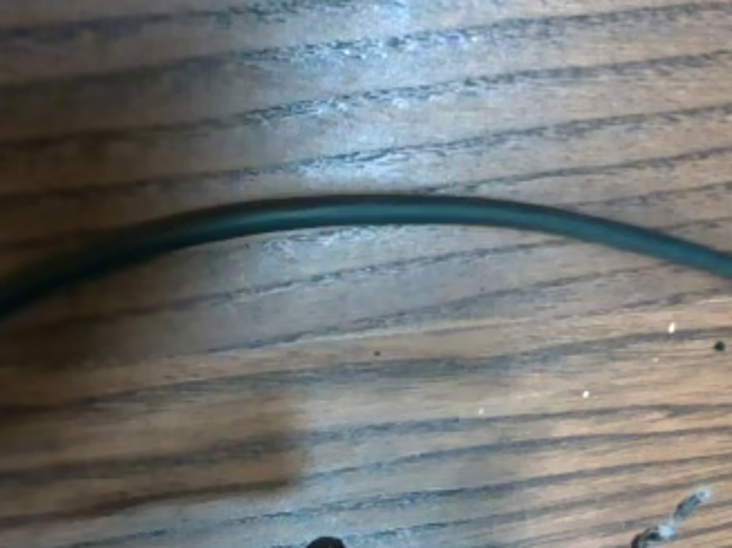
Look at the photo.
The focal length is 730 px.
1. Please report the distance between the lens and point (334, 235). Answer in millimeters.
105mm
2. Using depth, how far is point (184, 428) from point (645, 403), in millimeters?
76mm
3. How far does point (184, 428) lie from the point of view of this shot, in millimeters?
106mm
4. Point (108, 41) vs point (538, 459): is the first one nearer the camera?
Yes
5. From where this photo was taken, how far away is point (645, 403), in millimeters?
122mm
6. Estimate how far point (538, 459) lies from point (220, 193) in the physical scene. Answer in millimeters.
66mm
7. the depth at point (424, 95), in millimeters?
104mm
